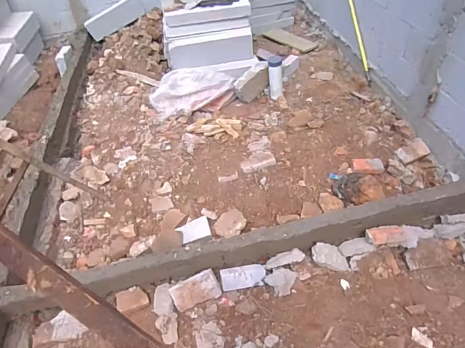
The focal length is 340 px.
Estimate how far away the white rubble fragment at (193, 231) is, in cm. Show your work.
Edge pixels: (175, 230), (206, 216)
Physical span ≈ 17.3 cm
Span in pixels = √((206 - 175)² + (230 - 216)²) = 34 px
Depth = focal length · physical span / span in pixels = 340 · 17.3 / 34 = 173.0 cm
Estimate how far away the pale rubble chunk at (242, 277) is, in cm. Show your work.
Edge pixels: (220, 280), (265, 273)
Physical span ≈ 20.3 cm
Span in pixels = √((265 - 220)² + (280 - 273)²) = 46 px
Depth = focal length · physical span / span in pixels = 340 · 20.3 / 46 = 150.0 cm
